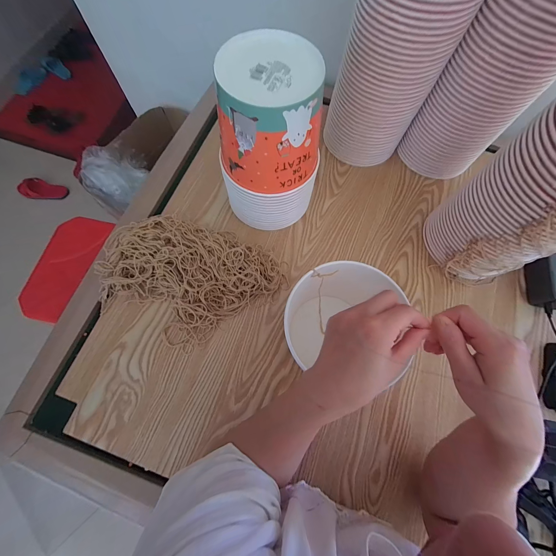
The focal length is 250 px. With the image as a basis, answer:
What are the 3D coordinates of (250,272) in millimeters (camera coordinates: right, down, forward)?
(-47, -9, 436)

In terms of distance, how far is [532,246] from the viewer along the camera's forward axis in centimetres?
34.0

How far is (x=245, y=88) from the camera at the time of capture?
0.286m

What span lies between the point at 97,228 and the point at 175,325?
0.471 metres

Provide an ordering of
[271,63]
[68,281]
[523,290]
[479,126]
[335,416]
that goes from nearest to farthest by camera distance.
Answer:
[335,416], [271,63], [479,126], [523,290], [68,281]

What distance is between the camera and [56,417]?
1.268 feet

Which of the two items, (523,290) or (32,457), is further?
(523,290)

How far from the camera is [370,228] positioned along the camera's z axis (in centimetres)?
50.4

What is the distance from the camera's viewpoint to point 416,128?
49.1 centimetres

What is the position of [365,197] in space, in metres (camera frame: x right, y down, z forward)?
(0.183, -0.168, 0.527)

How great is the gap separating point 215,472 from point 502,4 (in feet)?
2.156

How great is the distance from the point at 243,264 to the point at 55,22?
2.263m

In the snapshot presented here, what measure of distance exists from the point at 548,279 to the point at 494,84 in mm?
329

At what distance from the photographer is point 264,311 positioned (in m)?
0.447

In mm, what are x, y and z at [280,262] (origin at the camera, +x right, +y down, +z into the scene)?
(5, -28, 472)

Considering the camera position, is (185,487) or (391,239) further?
(391,239)

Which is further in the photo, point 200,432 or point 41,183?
point 41,183

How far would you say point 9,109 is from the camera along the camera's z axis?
54.50 inches

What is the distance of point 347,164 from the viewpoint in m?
0.550

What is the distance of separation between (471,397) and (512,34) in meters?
0.460

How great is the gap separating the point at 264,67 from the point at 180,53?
1.946 ft

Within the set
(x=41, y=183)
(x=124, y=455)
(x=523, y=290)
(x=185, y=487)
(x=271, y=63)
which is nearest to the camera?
(x=185, y=487)

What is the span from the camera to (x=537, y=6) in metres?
0.307
